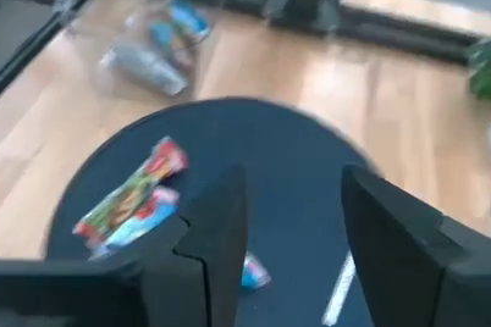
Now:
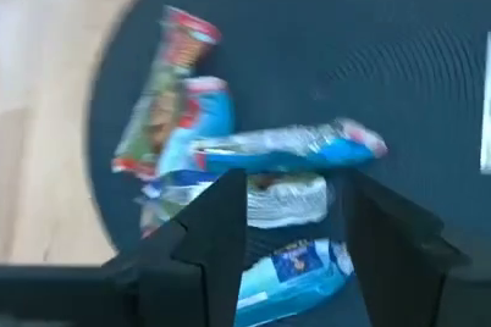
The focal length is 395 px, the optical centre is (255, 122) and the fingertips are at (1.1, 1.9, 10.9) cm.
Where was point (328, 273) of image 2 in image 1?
out of view
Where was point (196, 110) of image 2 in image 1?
[150, 209]
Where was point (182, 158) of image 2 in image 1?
[127, 237]
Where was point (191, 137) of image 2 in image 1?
[139, 226]
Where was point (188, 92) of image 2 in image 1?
[151, 195]
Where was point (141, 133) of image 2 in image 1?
[106, 211]
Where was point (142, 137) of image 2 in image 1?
[106, 214]
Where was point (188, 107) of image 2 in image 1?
[146, 206]
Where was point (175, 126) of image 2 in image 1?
[132, 215]
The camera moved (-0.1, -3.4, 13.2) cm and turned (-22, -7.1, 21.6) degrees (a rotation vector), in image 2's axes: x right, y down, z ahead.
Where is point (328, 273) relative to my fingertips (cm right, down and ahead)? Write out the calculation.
Same point in image 1: out of view, so can't triangulate
Depth ≈ 24.3 cm
Right of the camera = (x − centre x) × depth / focal length = (328 − 255) × 24.3 / 395 = 4.5 cm
Down from the camera = (y − centre y) × depth / focal length = (273 − 122) × 24.3 / 395 = 9.3 cm
From the fingertips = (right, down, depth) − fingertips = (4.5, 9.3, 24.3) − (1.1, 1.9, 10.9) = (3.4, 7.4, 13.4) cm
Is that point where the fingertips would close? no
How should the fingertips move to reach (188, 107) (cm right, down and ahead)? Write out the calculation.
Same point in image 1: (146, 206)
Lens distortion: small
Without the rotation = (146, 206) rotated by (22, 7.1, -21.6) degrees = (207, 80)
Disparity in y = 80 − 107 = -27 px
Pixels from centre = 80 − 122 = -42 px
Depth = (focal length × move down − pixels from centre × move ahead) / disparity = (395 × (-3.4) − (-42) × 13.2) / (-27) = (-1343 − (-554.4)) / (-27) = -788.6 / (-27) = 29.2 cm
Right of the camera = (x − centre x) × depth / focal length = (188 − 255) × 29.2 / 395 = -5.0 cm
Down from the camera = (y − centre y) × depth / focal length = (107 − 122) × 29.2 / 395 = -1.1 cm
From the fingertips = (right, down, depth) − fingertips = (-5.0, -1.1, 29.2) − (1.1, 1.9, 10.9) = (-6.1, -3.0, 18.3) cm
Is that point where the fingertips would close? no
